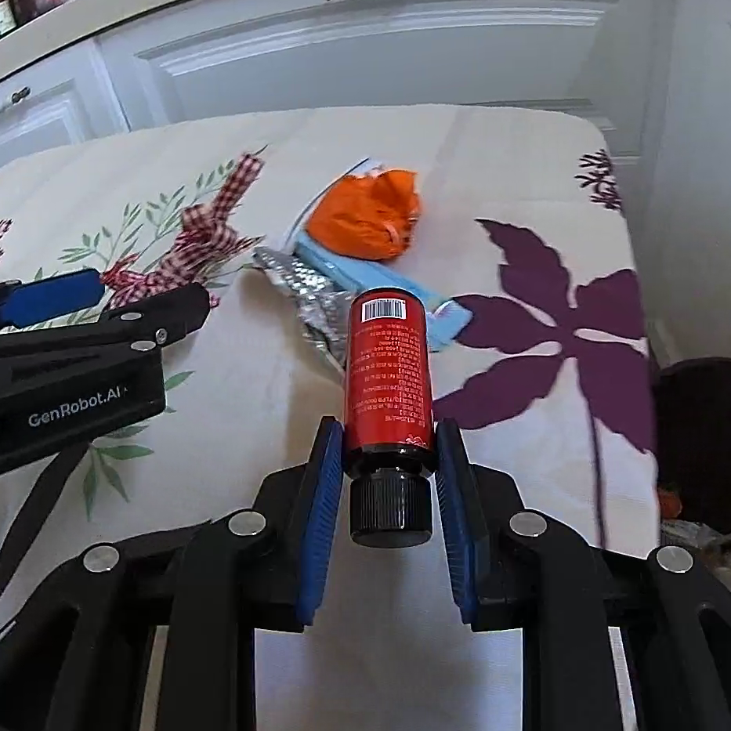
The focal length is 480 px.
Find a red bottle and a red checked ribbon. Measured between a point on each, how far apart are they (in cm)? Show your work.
Red bottle: at (390, 457), depth ~ 11.0 cm
Red checked ribbon: at (203, 244), depth ~ 19.7 cm
Gap across the image ~ 10.3 cm
Depth gap = 19.7 - 11.0 = 8.7 cm
Distance = sqrt(gap across the image**2 + depth gap**2) = sqrt(10.3**2 + 8.7**2) = 13.5 cm
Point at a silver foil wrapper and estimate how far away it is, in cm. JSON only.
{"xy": [320, 301], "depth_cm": 18.3}
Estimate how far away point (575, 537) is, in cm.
7.2
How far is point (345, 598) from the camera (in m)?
0.119
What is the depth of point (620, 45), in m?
0.546
